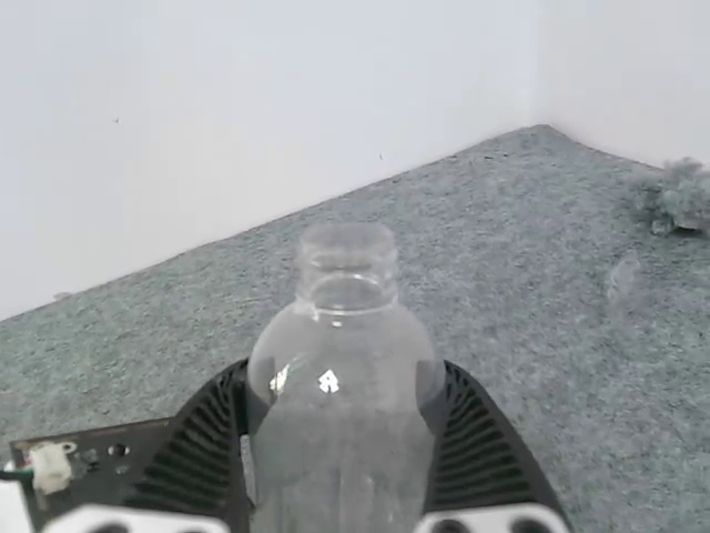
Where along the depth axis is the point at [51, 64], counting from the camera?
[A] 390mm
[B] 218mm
A
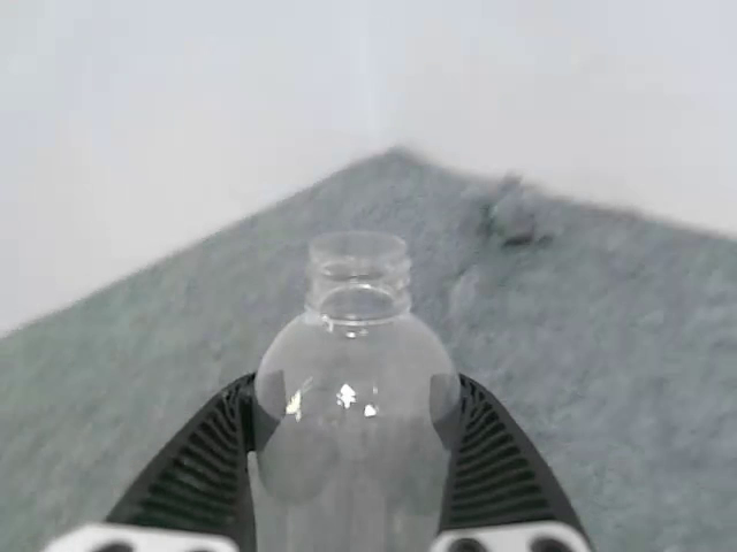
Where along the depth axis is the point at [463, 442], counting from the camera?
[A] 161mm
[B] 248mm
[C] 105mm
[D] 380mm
C
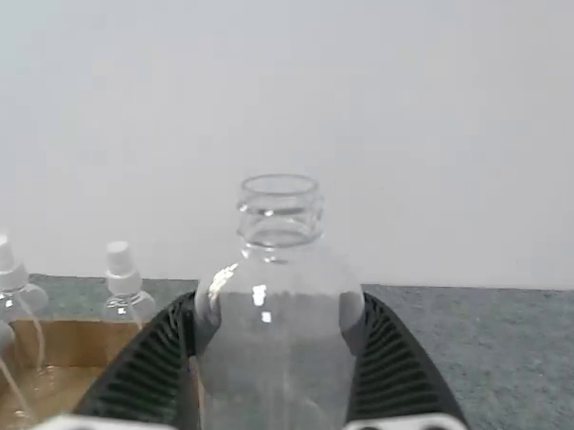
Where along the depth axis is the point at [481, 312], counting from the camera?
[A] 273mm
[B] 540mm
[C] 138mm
B
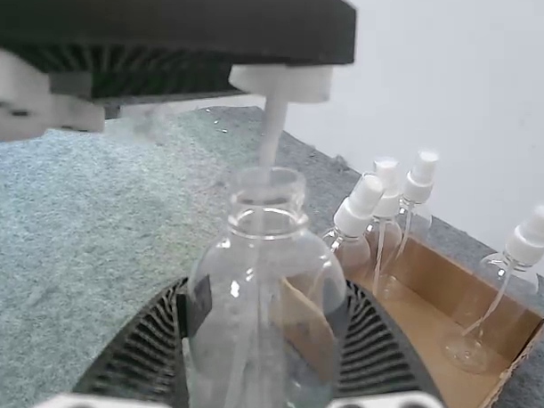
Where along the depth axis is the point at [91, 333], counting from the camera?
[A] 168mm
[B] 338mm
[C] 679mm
B
